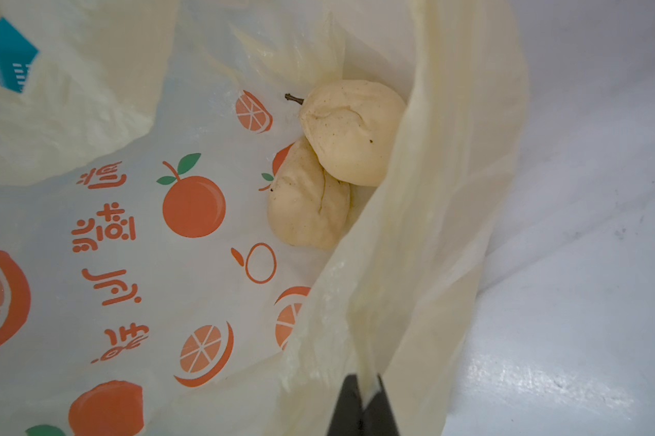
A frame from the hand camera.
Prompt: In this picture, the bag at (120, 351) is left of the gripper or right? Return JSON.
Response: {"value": "left"}

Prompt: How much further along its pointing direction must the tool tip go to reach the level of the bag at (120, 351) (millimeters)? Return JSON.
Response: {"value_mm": 92}

